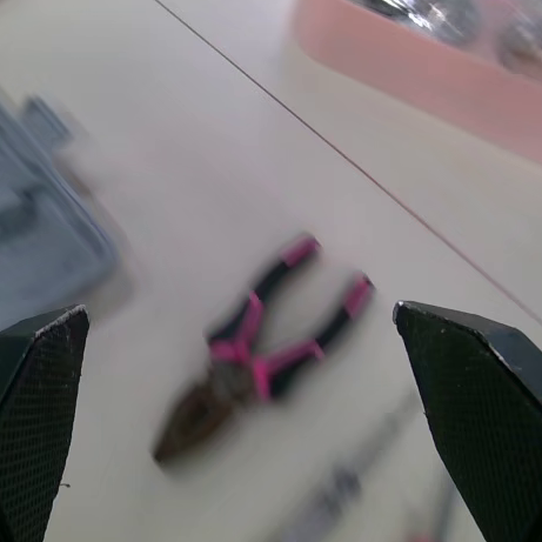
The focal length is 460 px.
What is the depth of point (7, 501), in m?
0.061
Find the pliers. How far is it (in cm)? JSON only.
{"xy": [242, 377], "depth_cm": 21.9}
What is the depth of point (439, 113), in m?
0.370
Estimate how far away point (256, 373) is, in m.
0.222
